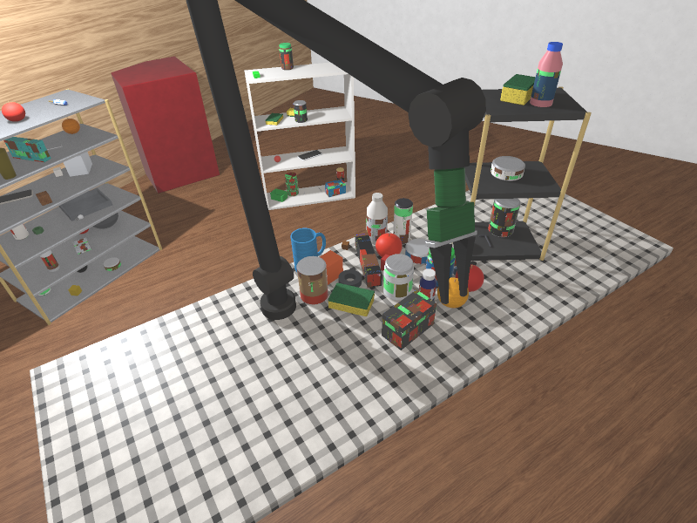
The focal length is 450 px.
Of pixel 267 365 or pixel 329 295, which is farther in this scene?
pixel 329 295

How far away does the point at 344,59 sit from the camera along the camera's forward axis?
2.019 feet

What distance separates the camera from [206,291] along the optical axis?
2371 millimetres

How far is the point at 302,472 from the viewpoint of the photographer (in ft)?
2.762

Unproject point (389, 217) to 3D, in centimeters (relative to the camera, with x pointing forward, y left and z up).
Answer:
(285.7, -25.6, 27.8)

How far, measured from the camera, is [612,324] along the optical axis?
212.5cm

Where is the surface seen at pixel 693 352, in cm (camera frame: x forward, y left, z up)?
(199.0, -151.4, -40.0)

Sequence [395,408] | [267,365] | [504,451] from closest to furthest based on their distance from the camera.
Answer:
1. [395,408]
2. [267,365]
3. [504,451]

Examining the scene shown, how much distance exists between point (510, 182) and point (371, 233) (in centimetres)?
41.0

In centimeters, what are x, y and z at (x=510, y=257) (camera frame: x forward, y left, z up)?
(129.5, -46.2, 1.1)

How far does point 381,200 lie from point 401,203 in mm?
58

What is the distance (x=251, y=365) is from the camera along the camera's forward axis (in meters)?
1.034

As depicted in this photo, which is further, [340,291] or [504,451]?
[504,451]

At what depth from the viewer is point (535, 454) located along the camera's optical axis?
165.4cm

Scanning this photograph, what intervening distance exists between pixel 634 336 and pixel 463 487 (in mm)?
1130

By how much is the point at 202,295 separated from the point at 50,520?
1.599 m

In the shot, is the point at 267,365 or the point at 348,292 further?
the point at 348,292

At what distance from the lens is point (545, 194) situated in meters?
1.163

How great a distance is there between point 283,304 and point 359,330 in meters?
0.201

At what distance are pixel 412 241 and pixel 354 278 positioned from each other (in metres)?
0.212

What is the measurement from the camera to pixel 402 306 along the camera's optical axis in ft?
3.481

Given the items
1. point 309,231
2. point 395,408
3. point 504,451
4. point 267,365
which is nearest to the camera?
point 395,408

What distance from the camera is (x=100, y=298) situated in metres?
2.350
